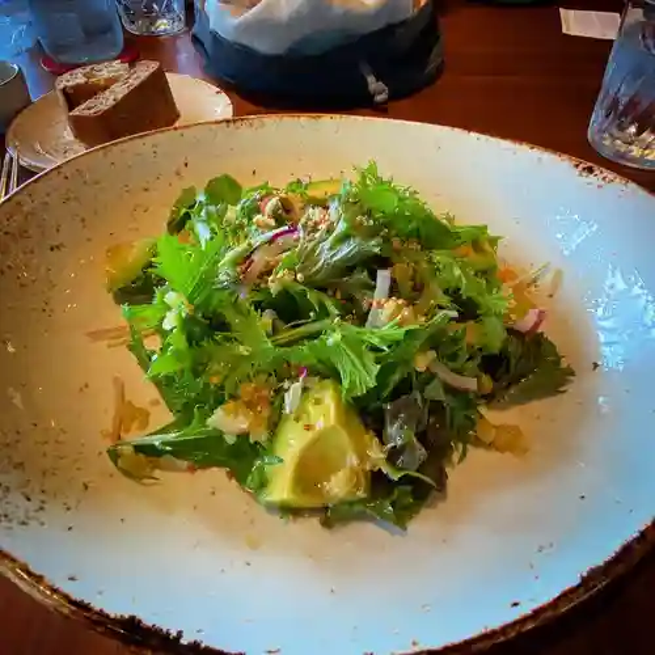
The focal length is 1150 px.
How much is the width of the avocado slice at pixel (320, 453)? 4.0 centimeters
To pick up the mixed salad greens, how wide is it across? 18.9 centimeters
